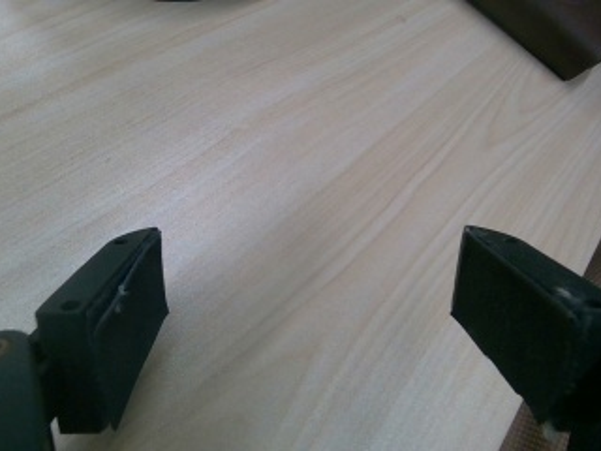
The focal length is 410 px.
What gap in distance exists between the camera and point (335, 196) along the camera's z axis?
161 mm

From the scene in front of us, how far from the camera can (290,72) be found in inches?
6.99

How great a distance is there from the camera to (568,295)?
7.1 cm

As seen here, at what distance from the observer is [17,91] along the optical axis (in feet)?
0.42

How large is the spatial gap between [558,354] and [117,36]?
16.8cm

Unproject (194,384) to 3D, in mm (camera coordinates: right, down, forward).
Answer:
(-31, 46, 116)

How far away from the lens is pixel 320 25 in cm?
19.7

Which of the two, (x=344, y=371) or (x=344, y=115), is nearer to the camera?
(x=344, y=371)

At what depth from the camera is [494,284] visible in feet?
0.28

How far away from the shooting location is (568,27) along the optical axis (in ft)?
0.80

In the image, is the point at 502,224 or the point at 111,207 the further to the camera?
the point at 502,224

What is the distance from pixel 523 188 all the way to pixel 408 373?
116mm

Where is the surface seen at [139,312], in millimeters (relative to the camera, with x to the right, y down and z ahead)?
(-32, 18, 80)

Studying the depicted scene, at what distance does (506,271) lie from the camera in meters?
0.08

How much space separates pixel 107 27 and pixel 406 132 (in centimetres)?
13.3

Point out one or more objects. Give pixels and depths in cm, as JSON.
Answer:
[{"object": "pouch", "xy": [568, 29], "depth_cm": 24.3}]

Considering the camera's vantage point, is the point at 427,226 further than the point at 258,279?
Yes

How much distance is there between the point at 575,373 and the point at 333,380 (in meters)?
0.08
